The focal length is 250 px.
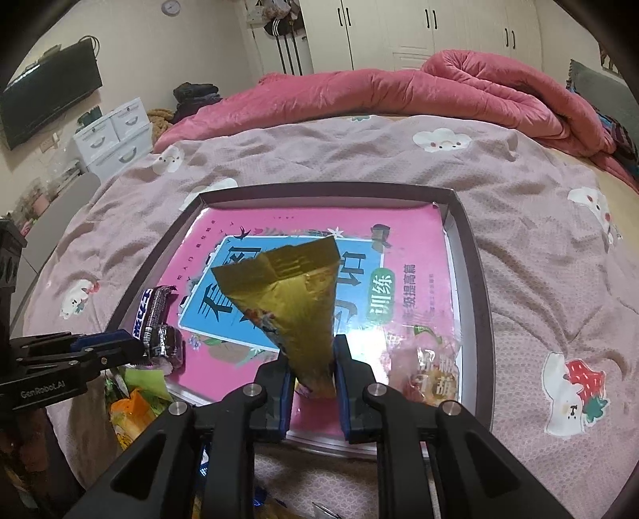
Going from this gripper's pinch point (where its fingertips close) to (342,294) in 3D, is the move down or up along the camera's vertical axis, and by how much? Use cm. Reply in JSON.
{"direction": "up", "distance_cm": 2.5}

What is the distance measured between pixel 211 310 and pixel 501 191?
32.5cm

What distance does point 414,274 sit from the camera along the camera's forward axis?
7.21 inches

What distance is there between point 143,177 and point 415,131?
22.37 inches

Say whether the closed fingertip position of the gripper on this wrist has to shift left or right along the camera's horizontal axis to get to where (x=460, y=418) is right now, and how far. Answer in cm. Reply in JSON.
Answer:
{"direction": "right", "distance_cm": 4.4}

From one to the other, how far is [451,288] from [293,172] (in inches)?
9.82

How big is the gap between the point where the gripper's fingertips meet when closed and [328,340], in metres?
0.034

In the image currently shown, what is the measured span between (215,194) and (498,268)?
1.043ft

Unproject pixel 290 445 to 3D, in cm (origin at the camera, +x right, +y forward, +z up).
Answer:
(-1.6, 12.2, -10.0)

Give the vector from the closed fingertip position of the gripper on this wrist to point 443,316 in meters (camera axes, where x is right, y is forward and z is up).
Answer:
(0.089, 0.027, 0.010)

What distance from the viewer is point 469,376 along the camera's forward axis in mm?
123

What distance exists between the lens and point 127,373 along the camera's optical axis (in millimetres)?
126

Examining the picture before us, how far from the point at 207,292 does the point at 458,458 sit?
0.219 metres

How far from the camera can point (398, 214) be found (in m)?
0.226

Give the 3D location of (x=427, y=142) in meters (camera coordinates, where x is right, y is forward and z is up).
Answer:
(0.173, 0.312, 0.213)

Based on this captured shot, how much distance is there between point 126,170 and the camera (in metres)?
0.413

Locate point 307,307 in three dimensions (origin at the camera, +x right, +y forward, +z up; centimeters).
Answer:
(-0.3, 8.8, -1.0)

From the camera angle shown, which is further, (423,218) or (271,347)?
(423,218)

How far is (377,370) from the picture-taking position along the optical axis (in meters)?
0.145

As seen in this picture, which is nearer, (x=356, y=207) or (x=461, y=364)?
(x=461, y=364)

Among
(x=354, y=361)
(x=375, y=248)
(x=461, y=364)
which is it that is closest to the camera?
(x=354, y=361)

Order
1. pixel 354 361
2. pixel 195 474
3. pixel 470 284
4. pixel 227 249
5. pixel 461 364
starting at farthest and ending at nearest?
1. pixel 227 249
2. pixel 470 284
3. pixel 461 364
4. pixel 354 361
5. pixel 195 474

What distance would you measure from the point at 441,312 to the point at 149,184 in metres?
0.568

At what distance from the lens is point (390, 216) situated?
22.8cm

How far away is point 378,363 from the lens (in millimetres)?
148

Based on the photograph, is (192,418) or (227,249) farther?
(227,249)

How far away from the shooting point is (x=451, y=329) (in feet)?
0.489
